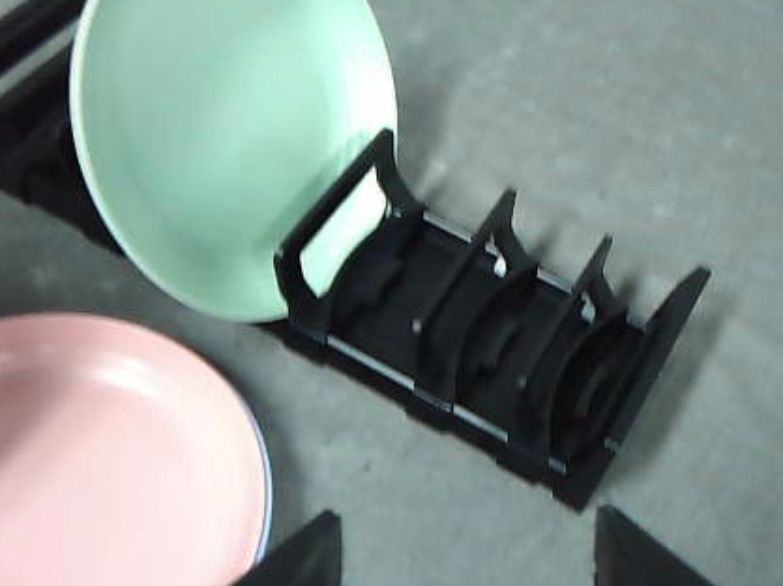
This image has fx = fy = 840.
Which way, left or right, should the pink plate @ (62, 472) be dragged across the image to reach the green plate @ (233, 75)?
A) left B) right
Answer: B) right
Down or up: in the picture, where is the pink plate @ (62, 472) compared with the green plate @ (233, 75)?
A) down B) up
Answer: A) down
